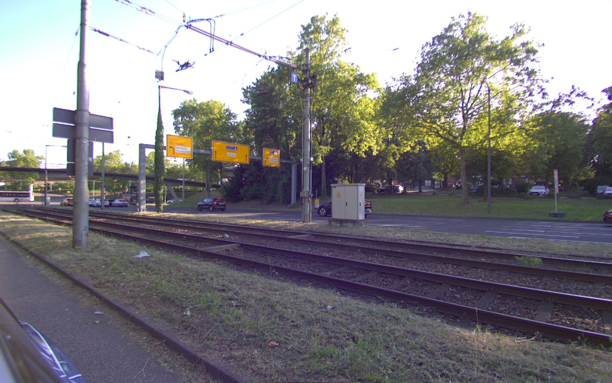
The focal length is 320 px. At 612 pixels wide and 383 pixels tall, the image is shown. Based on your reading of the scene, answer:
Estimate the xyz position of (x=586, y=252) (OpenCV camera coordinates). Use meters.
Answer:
(6.93, 1.46, 7.71)

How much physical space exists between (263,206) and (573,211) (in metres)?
33.4

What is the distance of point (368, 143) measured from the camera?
37.4 m

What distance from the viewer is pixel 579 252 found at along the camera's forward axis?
7735 mm

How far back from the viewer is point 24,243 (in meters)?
9.47

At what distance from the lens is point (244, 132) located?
5455 cm

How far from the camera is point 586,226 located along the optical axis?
16595mm

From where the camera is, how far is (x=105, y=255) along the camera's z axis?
24.0 ft

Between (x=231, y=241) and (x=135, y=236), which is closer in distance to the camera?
(x=231, y=241)

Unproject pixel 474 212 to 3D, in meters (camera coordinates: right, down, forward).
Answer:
(14.32, 1.75, 26.35)

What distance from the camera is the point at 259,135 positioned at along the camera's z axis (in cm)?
4575

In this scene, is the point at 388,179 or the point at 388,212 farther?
the point at 388,179

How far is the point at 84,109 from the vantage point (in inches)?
327

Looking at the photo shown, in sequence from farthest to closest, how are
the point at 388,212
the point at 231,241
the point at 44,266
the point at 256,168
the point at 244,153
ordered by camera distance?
the point at 256,168 > the point at 244,153 > the point at 388,212 > the point at 231,241 > the point at 44,266

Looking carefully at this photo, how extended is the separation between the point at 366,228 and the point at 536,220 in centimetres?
1623

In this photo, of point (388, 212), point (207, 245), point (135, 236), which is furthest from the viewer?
point (388, 212)

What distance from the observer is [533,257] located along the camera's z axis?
751 cm

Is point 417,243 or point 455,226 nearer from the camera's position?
point 417,243

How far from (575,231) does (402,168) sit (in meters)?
41.1

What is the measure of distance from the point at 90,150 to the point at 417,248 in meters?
9.53

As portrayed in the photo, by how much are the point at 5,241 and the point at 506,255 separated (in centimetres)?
1528

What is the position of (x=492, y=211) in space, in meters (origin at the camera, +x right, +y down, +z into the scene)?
(15.65, 1.68, 26.06)

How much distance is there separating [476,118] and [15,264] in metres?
29.4
